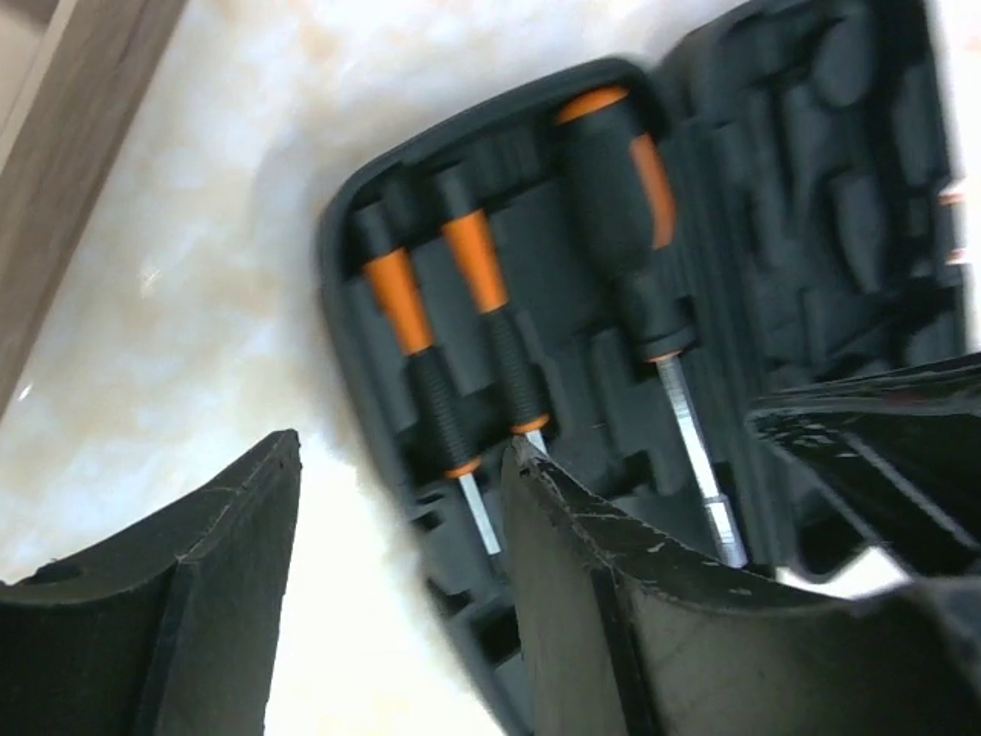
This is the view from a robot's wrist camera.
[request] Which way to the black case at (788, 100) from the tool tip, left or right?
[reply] right
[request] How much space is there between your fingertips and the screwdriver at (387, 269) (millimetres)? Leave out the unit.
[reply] 70
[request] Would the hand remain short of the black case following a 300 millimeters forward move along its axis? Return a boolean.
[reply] false
